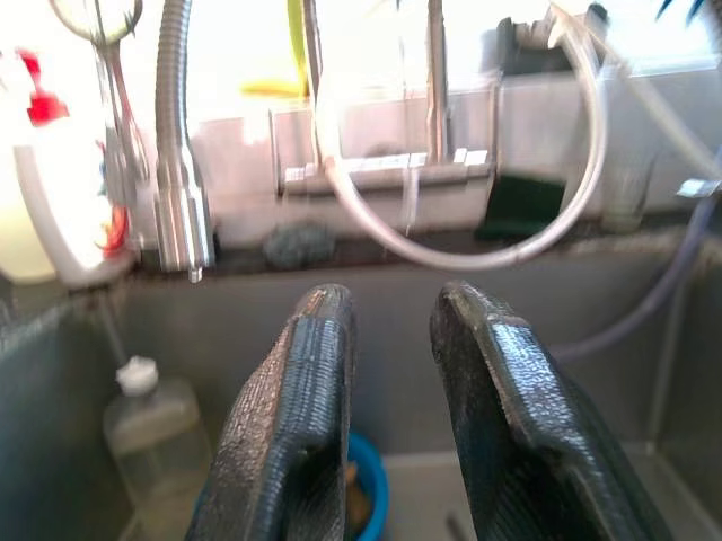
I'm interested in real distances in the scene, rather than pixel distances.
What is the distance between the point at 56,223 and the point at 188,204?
24.3 centimetres

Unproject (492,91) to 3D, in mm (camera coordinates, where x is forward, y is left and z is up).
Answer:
(384, -109, 153)

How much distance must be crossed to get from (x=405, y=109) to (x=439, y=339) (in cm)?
33.5

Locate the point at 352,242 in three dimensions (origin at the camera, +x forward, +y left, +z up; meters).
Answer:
(0.411, 0.012, 0.025)

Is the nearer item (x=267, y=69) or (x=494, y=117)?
(x=494, y=117)

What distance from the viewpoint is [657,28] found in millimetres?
407

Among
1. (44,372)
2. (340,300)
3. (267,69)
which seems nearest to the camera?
(340,300)

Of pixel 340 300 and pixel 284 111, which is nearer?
pixel 340 300

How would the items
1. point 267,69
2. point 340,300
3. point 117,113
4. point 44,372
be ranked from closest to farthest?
point 340,300
point 44,372
point 117,113
point 267,69

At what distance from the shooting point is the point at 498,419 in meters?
0.063

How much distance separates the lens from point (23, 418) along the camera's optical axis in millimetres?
320

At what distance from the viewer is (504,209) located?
0.418m

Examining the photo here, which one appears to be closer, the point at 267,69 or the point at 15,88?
the point at 15,88

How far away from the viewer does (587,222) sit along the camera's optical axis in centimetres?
40.8

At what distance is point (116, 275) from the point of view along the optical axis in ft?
1.349

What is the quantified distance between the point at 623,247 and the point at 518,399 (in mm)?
372

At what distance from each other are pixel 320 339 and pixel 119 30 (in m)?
0.413

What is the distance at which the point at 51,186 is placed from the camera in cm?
36.2

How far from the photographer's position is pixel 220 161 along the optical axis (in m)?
0.422

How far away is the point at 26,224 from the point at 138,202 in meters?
0.092

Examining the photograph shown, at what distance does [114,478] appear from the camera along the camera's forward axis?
0.402 metres

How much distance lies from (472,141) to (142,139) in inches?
11.61

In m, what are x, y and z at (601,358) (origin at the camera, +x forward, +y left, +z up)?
(0.415, -0.219, -0.083)
